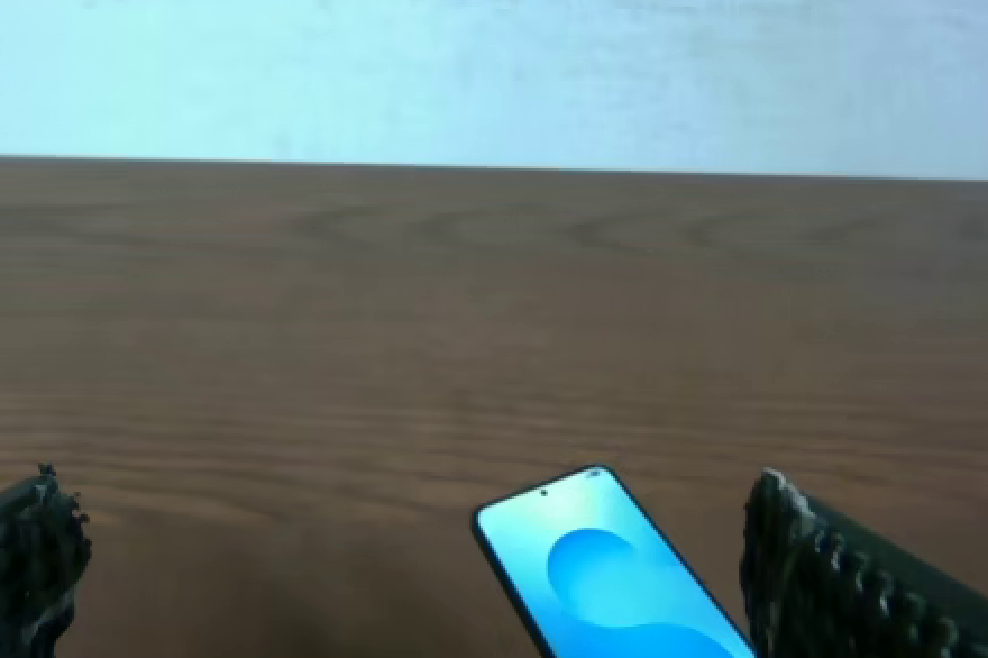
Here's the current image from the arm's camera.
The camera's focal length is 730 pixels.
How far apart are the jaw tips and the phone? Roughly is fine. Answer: 232 millimeters.
